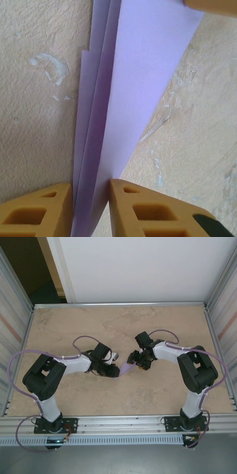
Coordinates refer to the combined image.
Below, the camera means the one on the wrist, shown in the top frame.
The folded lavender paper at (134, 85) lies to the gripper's right.
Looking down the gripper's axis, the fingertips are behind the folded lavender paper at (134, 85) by 2.2 centimeters.
